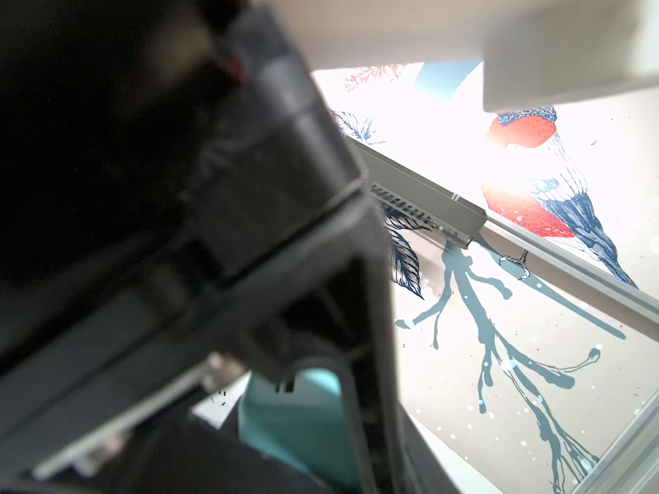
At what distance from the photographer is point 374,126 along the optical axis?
685 millimetres

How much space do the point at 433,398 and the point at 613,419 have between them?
0.994 ft

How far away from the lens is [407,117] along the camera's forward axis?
2.173 ft

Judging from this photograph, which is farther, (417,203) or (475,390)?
(475,390)

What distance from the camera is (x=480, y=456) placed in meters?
0.600

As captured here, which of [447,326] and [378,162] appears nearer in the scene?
[378,162]

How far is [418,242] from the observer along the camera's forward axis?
0.652 m

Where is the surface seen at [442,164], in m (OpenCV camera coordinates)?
(0.254, -0.174, 0.638)

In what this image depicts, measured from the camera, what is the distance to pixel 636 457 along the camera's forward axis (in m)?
0.503

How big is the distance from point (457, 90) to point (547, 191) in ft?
0.905

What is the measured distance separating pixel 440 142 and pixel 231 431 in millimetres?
686

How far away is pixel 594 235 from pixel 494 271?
17.9 centimetres

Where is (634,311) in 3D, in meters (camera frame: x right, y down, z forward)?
(0.549, 0.109, 0.529)

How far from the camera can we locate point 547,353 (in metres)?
0.571

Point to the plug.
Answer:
[294, 406]

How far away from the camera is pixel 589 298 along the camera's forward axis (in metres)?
0.551

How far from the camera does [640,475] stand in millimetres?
495

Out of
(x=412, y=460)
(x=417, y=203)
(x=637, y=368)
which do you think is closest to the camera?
(x=412, y=460)
